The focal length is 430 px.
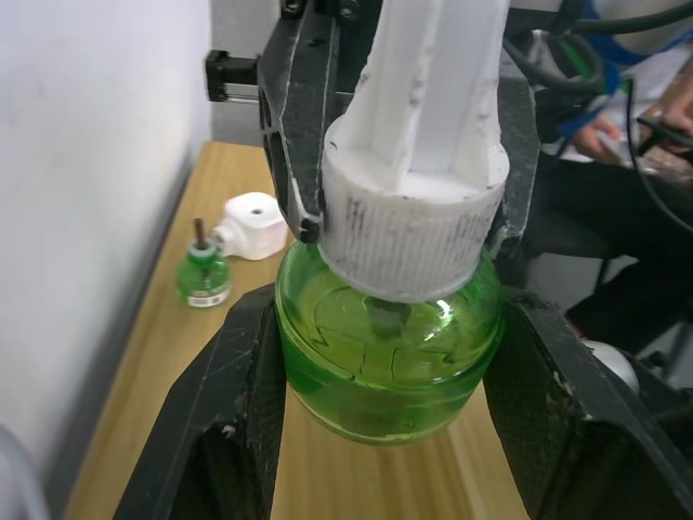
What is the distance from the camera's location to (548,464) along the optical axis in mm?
63

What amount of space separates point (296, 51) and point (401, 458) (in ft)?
0.919

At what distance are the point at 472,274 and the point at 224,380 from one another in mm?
42

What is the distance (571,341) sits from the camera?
67 mm

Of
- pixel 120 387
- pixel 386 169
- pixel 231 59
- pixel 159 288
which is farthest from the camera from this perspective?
pixel 159 288

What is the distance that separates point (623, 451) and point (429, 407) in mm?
29

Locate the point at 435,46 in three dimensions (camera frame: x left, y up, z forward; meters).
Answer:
(-0.011, 0.026, 0.052)

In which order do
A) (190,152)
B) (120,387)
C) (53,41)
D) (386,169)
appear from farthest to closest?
1. (190,152)
2. (120,387)
3. (53,41)
4. (386,169)

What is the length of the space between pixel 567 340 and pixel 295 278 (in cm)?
4.6

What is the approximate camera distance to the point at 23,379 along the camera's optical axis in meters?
0.222

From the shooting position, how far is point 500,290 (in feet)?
0.257

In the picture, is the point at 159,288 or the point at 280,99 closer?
the point at 280,99

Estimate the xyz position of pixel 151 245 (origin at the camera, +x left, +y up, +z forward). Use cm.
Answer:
(18.1, 1.0, 40.5)

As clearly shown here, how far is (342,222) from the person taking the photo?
6.1 cm

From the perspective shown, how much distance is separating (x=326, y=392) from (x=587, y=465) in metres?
0.041

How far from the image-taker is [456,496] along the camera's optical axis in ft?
0.910

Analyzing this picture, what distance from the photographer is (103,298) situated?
0.312 meters

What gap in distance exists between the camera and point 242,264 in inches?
15.69

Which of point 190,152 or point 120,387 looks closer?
point 120,387

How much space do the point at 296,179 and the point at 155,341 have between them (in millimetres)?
291

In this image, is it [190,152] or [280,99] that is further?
[190,152]

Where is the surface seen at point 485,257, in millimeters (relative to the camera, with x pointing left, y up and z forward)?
(-26, 0, 78)

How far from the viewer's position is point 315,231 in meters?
0.068
